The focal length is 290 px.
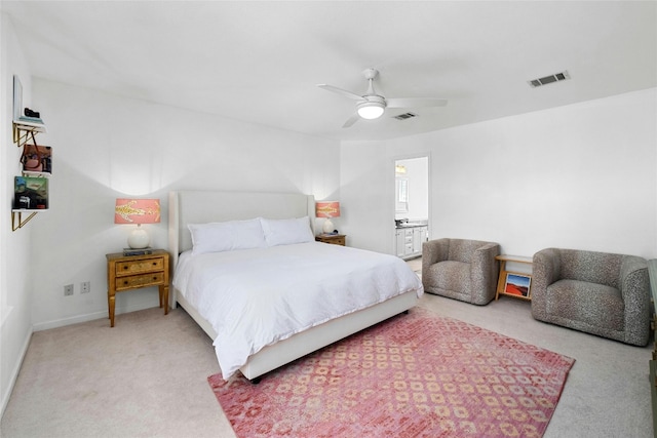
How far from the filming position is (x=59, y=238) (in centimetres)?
310

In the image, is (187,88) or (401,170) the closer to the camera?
(187,88)

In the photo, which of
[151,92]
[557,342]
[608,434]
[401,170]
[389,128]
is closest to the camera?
[608,434]

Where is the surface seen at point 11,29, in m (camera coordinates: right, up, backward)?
(-2.26, 1.36, -2.09)

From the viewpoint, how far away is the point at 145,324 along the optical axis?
10.3 ft

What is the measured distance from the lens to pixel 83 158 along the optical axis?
3.21 meters

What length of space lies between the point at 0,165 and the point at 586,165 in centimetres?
543

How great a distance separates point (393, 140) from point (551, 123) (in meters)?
2.49

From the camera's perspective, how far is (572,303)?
9.73ft

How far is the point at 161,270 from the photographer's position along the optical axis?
10.9ft

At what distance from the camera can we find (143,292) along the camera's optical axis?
358 centimetres

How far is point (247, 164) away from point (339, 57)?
7.99 feet

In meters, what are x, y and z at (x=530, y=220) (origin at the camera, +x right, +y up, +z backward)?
(2.74, -0.01, -3.98)

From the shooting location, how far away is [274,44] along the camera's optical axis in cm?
232

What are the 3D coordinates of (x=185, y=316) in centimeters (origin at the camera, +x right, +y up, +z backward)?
(-164, -112, -336)

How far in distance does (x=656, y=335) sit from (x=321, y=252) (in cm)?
284

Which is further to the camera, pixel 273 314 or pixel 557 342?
pixel 557 342

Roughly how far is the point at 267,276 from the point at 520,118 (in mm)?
3980

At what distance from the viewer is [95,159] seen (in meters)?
3.27

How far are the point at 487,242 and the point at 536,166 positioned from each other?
1.20m

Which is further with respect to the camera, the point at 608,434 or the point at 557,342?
the point at 557,342

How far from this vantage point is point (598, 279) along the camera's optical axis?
128 inches

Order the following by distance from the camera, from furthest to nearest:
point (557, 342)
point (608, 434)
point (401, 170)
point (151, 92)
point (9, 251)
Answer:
point (401, 170), point (151, 92), point (557, 342), point (9, 251), point (608, 434)
